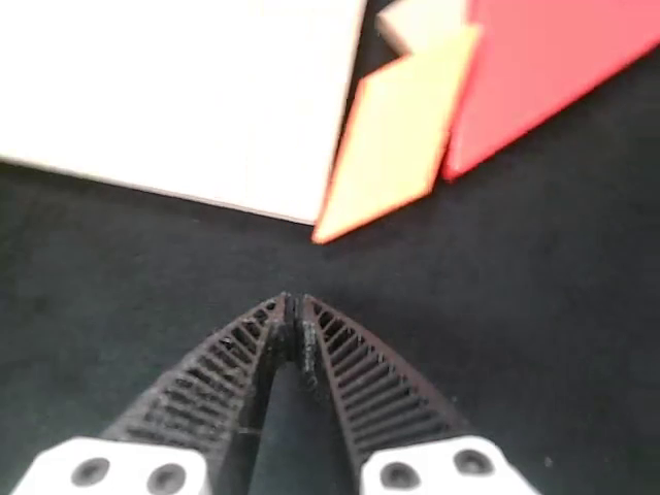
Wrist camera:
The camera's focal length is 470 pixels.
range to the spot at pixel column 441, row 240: 0.138 meters.
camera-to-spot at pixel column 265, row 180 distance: 0.136 meters.
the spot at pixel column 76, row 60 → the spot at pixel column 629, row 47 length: 0.163 meters.
